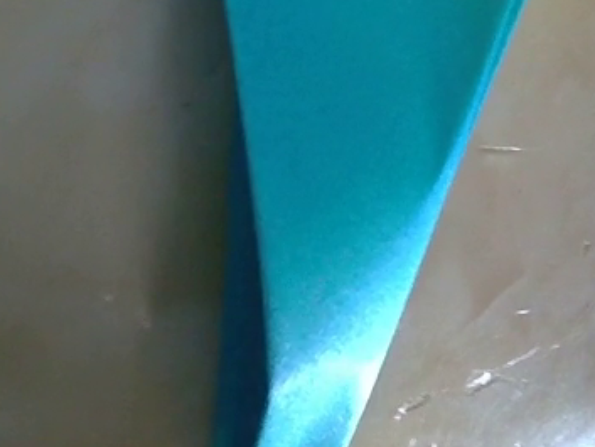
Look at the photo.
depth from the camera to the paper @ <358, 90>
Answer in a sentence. The camera is separated from the paper @ <358, 90> by 84 millimeters.
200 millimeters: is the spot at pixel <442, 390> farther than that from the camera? no
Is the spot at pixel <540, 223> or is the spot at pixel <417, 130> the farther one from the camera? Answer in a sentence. Looking at the spot at pixel <540, 223> and the spot at pixel <417, 130>, the one further back is the spot at pixel <540, 223>.
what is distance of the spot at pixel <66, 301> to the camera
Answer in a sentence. By my estimate, the spot at pixel <66, 301> is 70 millimeters from the camera.
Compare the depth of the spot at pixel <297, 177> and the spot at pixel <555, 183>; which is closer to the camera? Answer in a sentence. Out of the spot at pixel <297, 177> and the spot at pixel <555, 183>, closest to the camera is the spot at pixel <297, 177>.
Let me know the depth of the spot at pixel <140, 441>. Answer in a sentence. The picture puts the spot at pixel <140, 441> at a depth of 78 millimeters.
